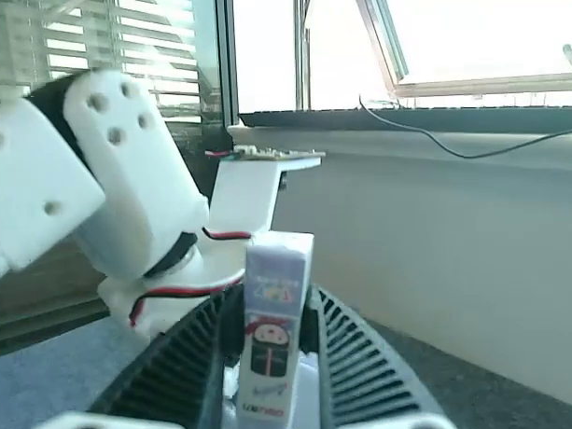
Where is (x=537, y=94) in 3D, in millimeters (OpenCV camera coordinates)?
(555, -265, 922)

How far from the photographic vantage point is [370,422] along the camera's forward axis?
0.250 feet

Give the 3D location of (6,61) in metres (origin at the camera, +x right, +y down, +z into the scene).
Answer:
(-0.435, -0.239, 0.666)

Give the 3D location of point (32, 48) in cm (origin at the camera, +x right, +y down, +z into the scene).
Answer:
(-40.7, -26.7, 68.6)

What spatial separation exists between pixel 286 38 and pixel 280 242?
960 mm

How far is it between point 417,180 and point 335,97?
66.3 centimetres

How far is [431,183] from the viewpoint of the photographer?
0.49 m

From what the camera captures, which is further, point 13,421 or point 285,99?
point 285,99

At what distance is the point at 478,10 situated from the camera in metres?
0.92

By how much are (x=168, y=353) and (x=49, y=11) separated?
78.6cm

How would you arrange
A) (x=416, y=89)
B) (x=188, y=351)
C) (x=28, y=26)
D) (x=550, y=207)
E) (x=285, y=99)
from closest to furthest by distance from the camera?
(x=188, y=351), (x=550, y=207), (x=28, y=26), (x=285, y=99), (x=416, y=89)

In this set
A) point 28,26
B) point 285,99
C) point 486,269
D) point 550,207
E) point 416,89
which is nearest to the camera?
point 550,207

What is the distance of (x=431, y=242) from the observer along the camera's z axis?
0.50 meters

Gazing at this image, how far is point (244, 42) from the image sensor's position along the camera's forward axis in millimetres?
909

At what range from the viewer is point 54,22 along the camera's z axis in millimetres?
701

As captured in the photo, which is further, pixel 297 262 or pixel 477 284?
pixel 477 284

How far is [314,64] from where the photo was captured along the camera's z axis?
105.1 centimetres

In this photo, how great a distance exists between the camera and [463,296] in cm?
48.3

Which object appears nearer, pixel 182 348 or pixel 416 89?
pixel 182 348

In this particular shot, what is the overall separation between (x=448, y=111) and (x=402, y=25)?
72.6cm

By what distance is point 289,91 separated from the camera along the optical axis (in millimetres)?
1012

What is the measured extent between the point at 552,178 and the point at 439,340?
235 millimetres
